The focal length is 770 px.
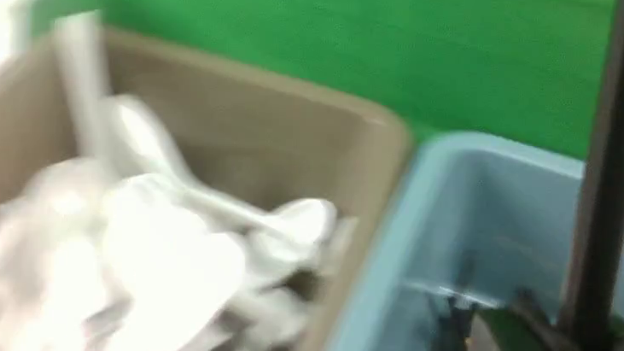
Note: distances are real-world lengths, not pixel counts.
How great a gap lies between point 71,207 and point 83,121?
0.296ft

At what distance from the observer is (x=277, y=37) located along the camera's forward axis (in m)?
0.45

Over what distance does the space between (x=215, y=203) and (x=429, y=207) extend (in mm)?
117

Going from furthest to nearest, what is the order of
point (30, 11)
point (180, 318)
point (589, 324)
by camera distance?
point (30, 11) > point (180, 318) > point (589, 324)

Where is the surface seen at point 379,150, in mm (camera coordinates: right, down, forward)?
(35, -13, 406)

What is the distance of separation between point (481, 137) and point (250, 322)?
0.15 meters

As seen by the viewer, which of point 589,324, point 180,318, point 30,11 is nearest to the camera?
point 589,324

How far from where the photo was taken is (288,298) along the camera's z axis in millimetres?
396

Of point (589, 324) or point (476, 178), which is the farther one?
point (476, 178)

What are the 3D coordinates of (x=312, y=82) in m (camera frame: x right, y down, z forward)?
(0.000, -0.055, 0.460)

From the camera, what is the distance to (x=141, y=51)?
458 mm

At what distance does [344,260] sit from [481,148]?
0.336 feet

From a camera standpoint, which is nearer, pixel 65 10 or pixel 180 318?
pixel 180 318

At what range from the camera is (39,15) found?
45.4cm

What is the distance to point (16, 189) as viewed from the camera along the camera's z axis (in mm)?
426

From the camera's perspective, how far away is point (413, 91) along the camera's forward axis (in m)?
0.44

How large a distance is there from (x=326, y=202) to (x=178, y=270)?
0.11m

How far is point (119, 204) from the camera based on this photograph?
39.2 centimetres

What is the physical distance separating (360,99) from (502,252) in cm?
11.3

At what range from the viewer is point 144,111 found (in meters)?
0.47

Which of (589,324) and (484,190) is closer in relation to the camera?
(589,324)

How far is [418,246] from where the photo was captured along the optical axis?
0.35 meters

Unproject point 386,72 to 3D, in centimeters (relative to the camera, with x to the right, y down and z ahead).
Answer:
(4.2, -5.8, 44.1)
